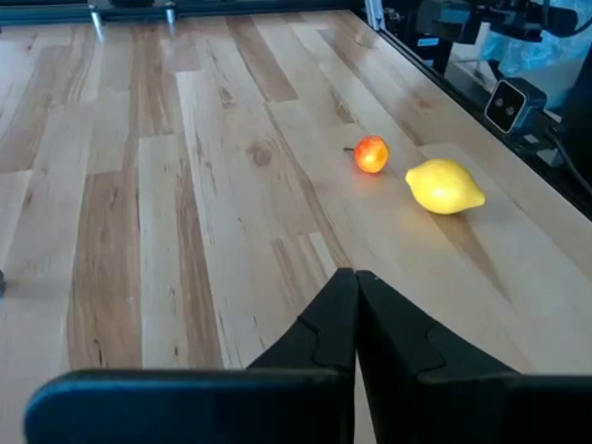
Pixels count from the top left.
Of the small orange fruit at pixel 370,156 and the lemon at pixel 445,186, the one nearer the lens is the lemon.
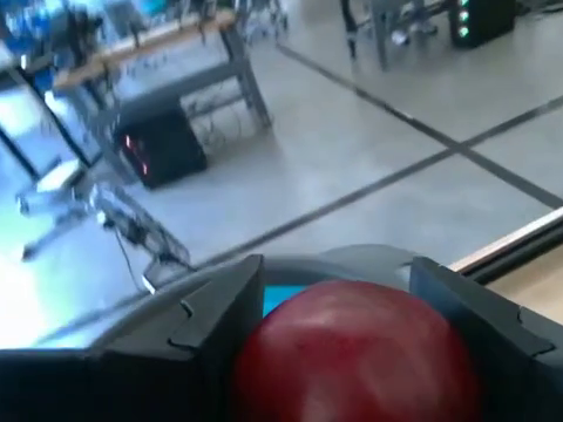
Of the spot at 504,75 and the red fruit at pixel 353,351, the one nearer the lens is the red fruit at pixel 353,351.
